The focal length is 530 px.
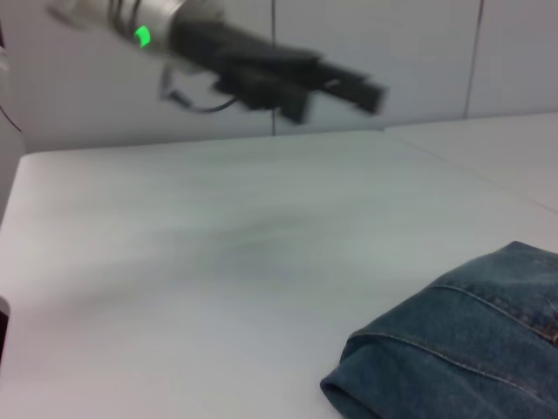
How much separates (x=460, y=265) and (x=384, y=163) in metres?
0.345

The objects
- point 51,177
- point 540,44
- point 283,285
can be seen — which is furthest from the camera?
point 540,44

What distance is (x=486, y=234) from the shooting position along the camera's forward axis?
542 millimetres

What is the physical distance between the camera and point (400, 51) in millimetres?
902

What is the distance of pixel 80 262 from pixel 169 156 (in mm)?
325

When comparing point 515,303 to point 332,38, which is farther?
point 332,38

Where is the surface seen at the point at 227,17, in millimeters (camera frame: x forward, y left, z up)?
(783, 85, 285)

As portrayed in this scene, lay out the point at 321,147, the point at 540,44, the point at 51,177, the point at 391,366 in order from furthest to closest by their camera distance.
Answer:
the point at 540,44 → the point at 321,147 → the point at 51,177 → the point at 391,366

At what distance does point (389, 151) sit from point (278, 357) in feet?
1.741

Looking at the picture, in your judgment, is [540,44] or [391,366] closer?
[391,366]

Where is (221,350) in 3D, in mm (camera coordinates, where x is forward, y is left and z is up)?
(363, 43, -96)

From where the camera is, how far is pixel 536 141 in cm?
88.6

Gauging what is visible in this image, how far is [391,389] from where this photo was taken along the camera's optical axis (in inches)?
11.95

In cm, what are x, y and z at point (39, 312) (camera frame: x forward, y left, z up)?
(40.7, 18.7, -7.8)

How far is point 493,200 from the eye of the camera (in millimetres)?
634

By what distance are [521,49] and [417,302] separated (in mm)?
819

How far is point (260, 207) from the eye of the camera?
60.5 cm

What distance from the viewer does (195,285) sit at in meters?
0.444

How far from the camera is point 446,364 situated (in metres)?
0.318

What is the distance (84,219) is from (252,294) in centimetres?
24.1

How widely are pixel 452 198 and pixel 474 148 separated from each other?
0.816 feet

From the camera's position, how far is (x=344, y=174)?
0.718m
